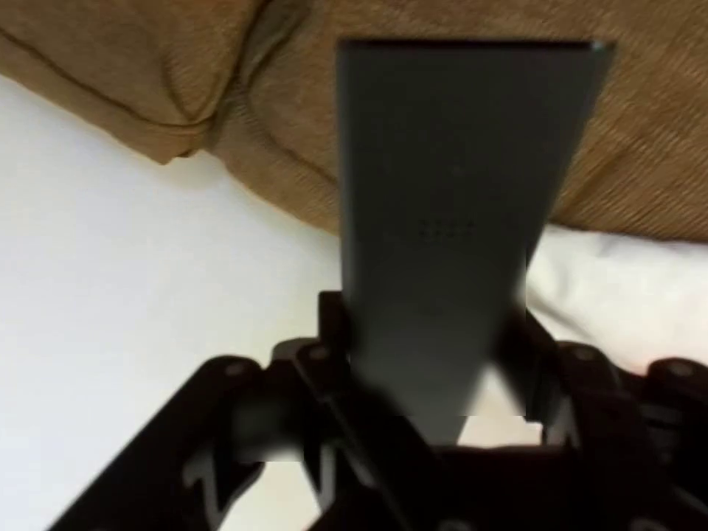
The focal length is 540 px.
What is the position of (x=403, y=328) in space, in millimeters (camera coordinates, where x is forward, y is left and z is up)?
(145, -13, -17)

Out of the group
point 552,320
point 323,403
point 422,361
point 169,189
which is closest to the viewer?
point 323,403

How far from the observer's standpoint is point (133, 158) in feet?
1.522

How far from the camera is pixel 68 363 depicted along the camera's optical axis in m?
0.490

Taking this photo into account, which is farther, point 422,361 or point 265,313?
point 265,313

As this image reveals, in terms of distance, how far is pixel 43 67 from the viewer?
34.4 centimetres

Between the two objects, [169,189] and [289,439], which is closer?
[289,439]

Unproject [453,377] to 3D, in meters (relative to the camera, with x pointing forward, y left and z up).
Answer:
(0.160, -0.029, -0.033)

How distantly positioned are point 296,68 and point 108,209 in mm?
248

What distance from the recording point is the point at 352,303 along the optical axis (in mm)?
139

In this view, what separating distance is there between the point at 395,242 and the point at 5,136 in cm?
45.1

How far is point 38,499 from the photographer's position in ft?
1.662

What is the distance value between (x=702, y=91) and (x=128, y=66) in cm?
31.4

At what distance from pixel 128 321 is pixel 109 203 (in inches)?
4.35

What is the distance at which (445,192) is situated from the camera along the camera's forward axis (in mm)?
113

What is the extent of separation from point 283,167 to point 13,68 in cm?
19.9

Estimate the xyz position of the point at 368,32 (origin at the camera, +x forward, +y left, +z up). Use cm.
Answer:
(29.3, -0.7, 12.6)

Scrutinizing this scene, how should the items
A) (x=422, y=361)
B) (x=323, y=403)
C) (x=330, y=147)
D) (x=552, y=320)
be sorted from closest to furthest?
(x=323, y=403) → (x=422, y=361) → (x=330, y=147) → (x=552, y=320)

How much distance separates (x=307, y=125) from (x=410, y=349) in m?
0.216

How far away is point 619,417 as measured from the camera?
0.098 metres

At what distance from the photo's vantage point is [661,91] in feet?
0.956

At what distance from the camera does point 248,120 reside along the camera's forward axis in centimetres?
35.3

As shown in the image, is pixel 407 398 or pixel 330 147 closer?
pixel 407 398
